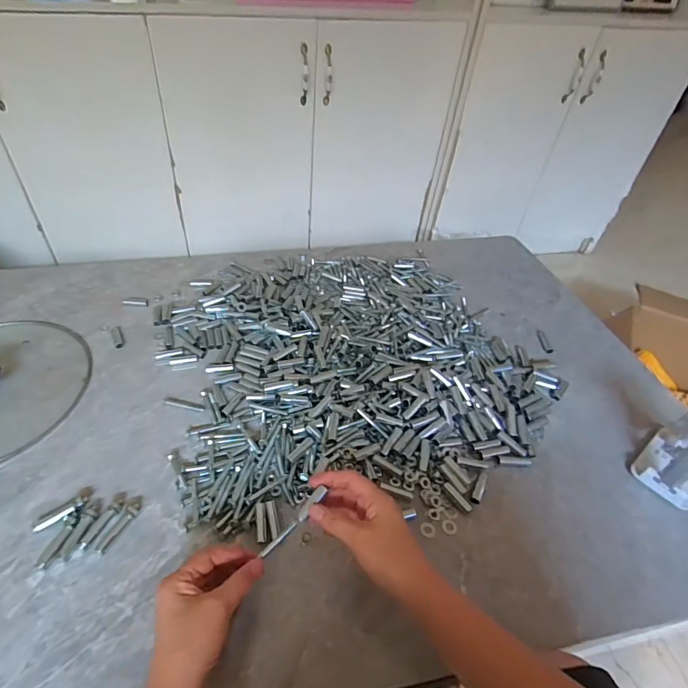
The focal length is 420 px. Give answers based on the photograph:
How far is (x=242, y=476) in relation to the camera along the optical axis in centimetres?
48.7

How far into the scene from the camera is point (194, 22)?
1.00 meters

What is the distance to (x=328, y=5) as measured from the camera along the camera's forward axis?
117.5 cm

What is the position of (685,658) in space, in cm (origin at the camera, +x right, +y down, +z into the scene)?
(63.3, 58.8, 85.2)

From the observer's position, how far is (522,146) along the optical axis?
154.1 cm

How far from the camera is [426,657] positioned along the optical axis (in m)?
0.39

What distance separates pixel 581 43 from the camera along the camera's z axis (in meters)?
1.27

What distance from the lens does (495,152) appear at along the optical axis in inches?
63.06

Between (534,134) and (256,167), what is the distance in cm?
95.3

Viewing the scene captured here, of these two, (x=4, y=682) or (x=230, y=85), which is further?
(x=230, y=85)

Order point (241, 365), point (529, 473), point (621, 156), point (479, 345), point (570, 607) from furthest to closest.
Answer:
point (621, 156), point (479, 345), point (241, 365), point (529, 473), point (570, 607)

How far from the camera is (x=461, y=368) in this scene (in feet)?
2.09

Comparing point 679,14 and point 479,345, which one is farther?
point 679,14

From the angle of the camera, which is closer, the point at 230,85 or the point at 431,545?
the point at 431,545

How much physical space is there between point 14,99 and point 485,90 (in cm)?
142.3

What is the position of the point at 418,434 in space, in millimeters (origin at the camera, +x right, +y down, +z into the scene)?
(92, 114, 549)

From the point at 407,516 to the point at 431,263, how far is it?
555mm

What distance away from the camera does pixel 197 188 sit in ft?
4.18

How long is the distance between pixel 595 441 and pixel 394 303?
345 mm

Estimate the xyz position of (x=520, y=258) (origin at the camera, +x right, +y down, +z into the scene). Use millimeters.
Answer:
(357, -177, 900)

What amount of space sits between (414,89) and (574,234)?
0.93 metres

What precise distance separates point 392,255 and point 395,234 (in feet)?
2.67

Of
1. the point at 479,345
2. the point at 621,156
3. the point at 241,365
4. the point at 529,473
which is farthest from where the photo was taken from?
the point at 621,156
